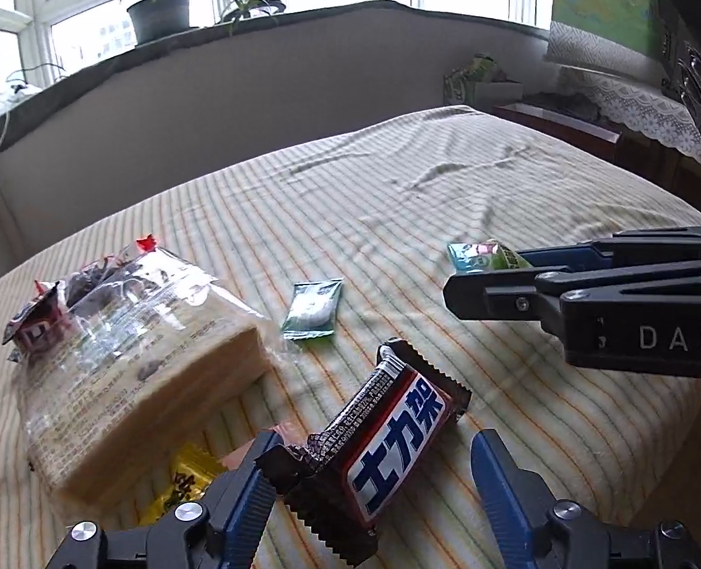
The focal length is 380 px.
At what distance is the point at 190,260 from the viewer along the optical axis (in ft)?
0.782

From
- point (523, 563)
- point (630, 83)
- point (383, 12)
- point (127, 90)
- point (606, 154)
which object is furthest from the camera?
point (630, 83)

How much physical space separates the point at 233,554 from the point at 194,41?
0.789 m

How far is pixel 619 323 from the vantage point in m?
0.068

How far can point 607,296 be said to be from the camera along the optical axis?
2.87 inches

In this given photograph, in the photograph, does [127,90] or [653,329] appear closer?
[653,329]

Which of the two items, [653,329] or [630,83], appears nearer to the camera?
[653,329]

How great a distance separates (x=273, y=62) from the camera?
67.6cm

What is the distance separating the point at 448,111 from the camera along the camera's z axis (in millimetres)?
463

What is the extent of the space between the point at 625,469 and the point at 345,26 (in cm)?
87.8

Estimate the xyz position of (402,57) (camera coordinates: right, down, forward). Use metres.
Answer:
(0.112, -0.554, 0.796)

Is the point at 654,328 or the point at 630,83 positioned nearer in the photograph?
the point at 654,328

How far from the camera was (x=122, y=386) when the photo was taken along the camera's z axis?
0.382 feet

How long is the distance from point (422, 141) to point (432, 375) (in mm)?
320

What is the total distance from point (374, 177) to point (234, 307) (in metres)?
0.205

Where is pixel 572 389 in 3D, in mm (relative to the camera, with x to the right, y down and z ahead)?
(91, 41, 133)

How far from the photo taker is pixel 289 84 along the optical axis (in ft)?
2.352

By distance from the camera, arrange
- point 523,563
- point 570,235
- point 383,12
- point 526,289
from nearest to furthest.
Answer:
1. point 523,563
2. point 526,289
3. point 570,235
4. point 383,12

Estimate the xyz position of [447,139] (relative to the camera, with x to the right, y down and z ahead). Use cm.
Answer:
(10.1, -16.0, 38.4)

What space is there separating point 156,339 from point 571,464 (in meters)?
0.160

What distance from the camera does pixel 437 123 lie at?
0.425 metres

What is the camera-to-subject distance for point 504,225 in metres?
0.235

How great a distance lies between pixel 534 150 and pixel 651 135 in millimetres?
906
